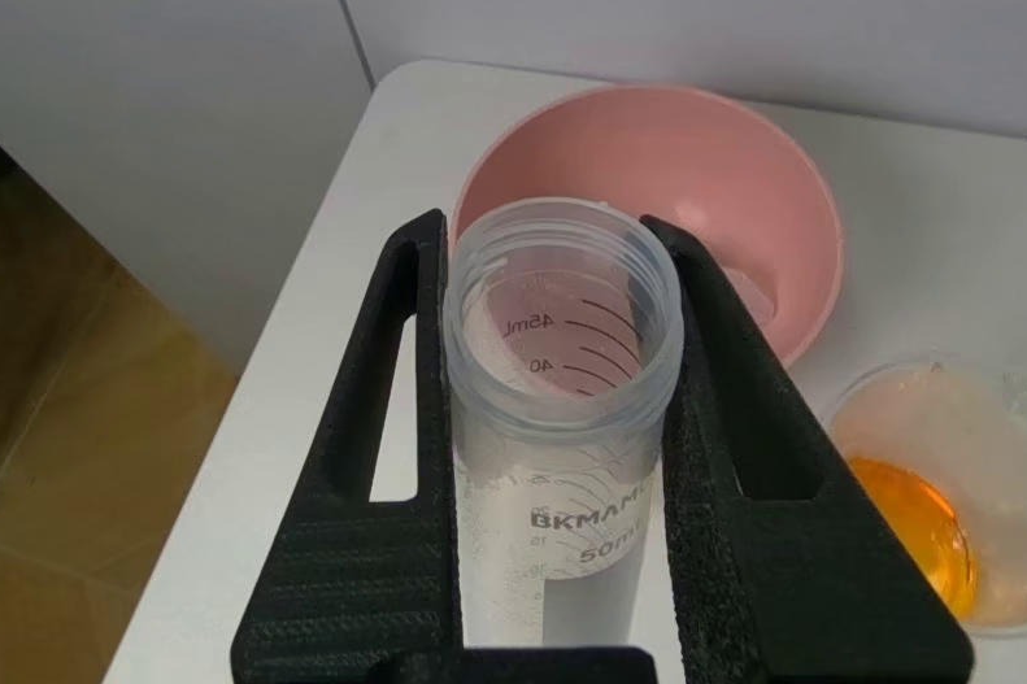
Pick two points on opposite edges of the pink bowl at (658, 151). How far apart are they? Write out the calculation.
True size ≈ 14.5 cm
Edges: (506, 134), (843, 265)
Size in pixels = √((843 − 506)² + (265 − 134)²) = 362 px
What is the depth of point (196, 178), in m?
0.71
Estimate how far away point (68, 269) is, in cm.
150.7
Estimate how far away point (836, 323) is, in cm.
37.5
